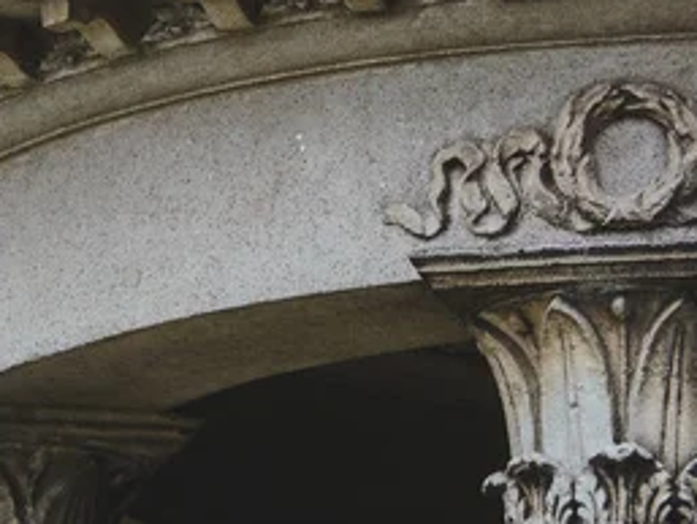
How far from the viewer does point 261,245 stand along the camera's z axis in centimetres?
1242

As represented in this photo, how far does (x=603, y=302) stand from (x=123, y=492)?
118 inches

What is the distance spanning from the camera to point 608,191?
11.7 metres

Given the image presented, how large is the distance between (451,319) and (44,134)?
181 cm

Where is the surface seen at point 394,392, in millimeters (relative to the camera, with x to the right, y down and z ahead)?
(236, 666, 17903)

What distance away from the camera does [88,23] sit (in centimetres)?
1246

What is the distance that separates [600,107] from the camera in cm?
1183

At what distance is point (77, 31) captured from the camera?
41.4ft

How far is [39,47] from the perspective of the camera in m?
12.9

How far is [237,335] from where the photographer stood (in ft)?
41.7

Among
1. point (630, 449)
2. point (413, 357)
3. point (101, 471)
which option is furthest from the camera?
point (413, 357)

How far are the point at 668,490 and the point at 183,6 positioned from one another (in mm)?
2509

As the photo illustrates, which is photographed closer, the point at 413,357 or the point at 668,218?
the point at 668,218

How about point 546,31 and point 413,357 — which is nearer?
point 546,31

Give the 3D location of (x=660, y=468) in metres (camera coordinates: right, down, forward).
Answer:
(1.03, 0.68, 11.54)

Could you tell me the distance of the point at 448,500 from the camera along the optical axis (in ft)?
60.4

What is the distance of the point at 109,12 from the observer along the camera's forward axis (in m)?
12.4

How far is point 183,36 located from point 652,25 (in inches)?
68.6

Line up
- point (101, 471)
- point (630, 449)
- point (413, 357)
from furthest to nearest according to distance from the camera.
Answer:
1. point (413, 357)
2. point (101, 471)
3. point (630, 449)

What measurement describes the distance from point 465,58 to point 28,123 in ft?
6.20

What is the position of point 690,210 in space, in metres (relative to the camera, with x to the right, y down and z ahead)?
(1.14, -0.17, 11.66)

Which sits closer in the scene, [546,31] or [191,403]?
[546,31]

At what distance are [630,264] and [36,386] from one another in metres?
2.82
